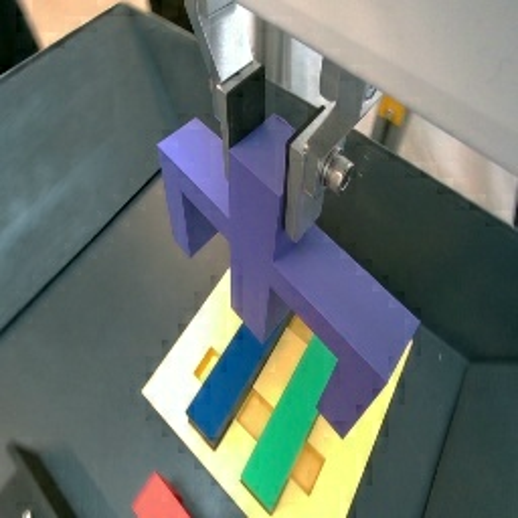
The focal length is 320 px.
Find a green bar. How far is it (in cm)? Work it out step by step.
Position in the image: (268, 472)
Endpoints: (271, 414), (308, 431)
Span in pixels = √((308 − 271)² + (431 − 414)²) = 41 px
Real span ≈ 3.8 cm
Depth = focal length × real span / span in pixels = 320 × 3.8 / 41 = 29.7 cm
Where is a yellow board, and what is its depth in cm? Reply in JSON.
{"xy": [324, 480], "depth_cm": 31.8}
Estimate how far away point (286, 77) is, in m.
0.532
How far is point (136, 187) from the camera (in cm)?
54.9
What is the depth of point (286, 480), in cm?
29.7
